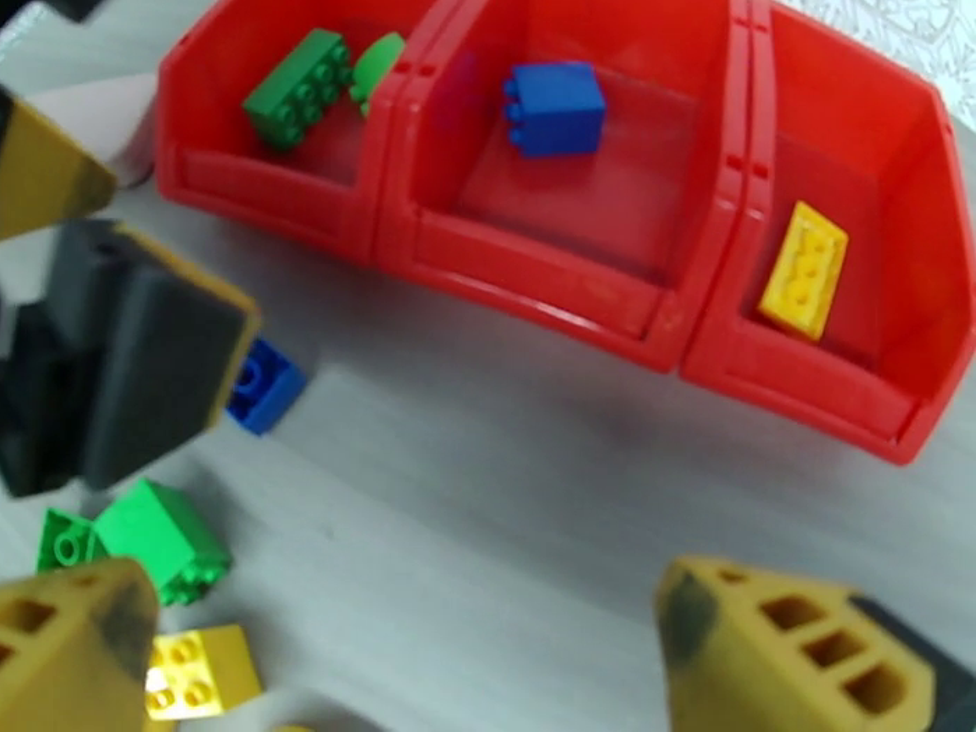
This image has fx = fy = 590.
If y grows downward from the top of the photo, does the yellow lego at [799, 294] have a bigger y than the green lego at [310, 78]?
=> yes
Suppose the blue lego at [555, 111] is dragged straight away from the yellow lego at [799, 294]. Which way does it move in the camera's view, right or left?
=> left
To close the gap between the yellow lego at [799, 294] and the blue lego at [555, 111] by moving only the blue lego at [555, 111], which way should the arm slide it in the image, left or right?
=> right
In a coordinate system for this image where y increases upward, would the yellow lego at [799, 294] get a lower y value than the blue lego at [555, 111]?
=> yes
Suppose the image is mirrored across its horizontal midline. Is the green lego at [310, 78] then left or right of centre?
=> left
